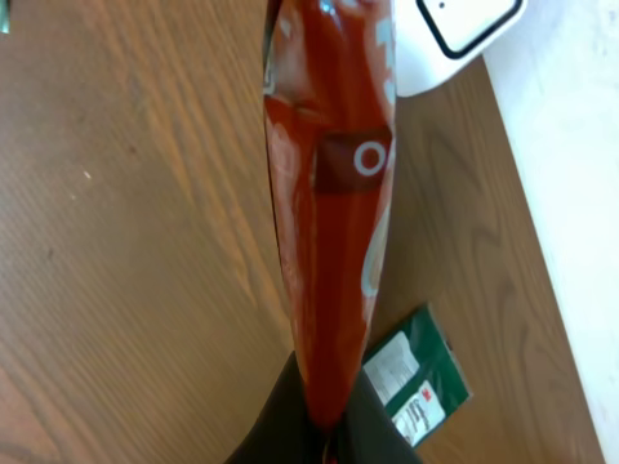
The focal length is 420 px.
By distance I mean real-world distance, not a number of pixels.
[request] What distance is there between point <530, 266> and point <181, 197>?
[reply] The 3D distance between point <530, 266> and point <181, 197> comes to 44.0 centimetres.
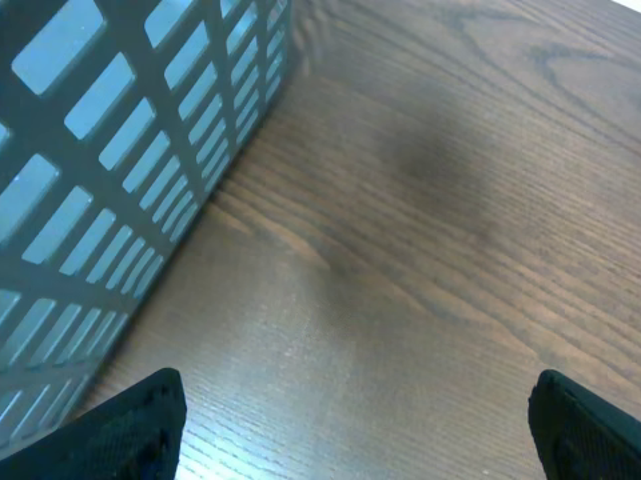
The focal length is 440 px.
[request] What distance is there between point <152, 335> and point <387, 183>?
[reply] The 3D distance between point <152, 335> and point <387, 183> comes to 19.6 centimetres.
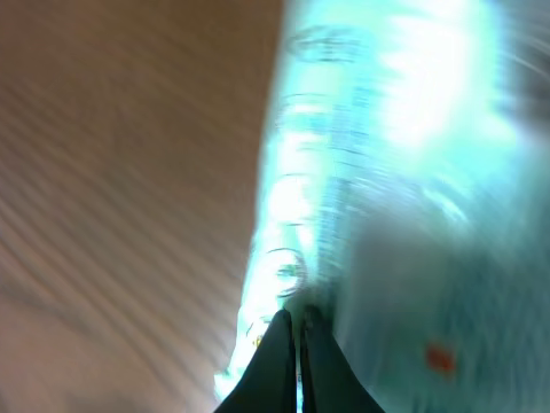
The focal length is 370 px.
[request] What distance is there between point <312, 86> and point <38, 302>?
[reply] The 3D distance between point <312, 86> and point <38, 302> comes to 13.5 centimetres.
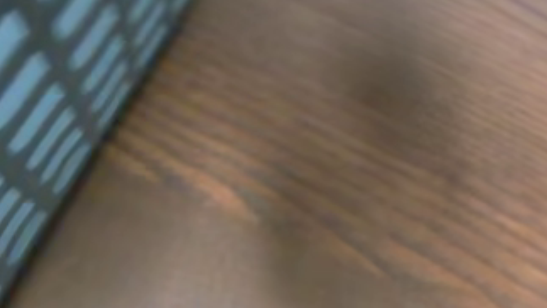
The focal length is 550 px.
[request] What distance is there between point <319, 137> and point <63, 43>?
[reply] The 3D distance between point <319, 137> and point <63, 43> comes to 17.4 centimetres.
